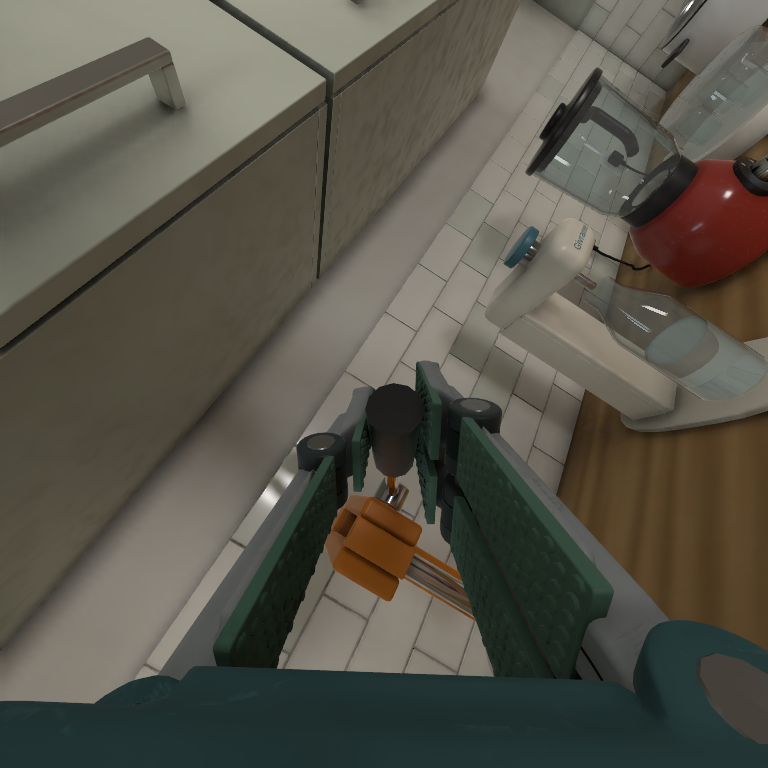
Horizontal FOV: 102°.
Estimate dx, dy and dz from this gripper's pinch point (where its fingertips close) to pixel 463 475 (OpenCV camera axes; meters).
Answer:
(0.022, 0.011, -0.065)

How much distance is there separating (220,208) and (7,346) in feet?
0.57

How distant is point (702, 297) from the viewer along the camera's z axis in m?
0.52

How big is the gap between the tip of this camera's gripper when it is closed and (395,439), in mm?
43

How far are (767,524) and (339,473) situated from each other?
17.37 inches

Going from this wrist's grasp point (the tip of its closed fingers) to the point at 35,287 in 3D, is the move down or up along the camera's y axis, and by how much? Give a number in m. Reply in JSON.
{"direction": "up", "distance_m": 0.077}

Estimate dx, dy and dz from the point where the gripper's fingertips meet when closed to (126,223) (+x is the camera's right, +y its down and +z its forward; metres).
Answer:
(-0.176, -0.127, 0.028)

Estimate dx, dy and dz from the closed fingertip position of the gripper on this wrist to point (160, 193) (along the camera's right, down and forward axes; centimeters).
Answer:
(-16.2, -15.5, 4.0)

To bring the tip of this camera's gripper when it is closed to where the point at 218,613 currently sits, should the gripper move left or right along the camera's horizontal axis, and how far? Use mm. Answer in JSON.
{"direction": "left", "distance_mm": 42}

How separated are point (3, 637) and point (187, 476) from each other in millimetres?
222

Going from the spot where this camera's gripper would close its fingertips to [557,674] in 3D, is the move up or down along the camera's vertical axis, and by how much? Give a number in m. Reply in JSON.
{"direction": "down", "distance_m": 0.033}

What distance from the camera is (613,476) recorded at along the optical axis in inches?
18.96

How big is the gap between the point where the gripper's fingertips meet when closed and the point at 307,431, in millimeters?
347

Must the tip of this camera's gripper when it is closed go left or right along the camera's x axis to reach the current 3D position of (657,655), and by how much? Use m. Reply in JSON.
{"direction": "right", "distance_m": 0.029}

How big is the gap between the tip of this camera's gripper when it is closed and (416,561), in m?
0.13

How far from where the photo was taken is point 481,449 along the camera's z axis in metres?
0.09

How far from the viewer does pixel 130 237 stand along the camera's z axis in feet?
0.69

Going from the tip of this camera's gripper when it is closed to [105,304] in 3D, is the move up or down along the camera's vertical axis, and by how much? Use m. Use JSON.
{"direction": "up", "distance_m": 0.079}

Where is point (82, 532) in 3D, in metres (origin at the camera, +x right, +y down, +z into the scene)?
(-0.349, 0.172, 0.356)

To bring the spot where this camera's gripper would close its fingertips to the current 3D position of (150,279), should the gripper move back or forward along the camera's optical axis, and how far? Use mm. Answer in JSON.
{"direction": "forward", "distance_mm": 67}
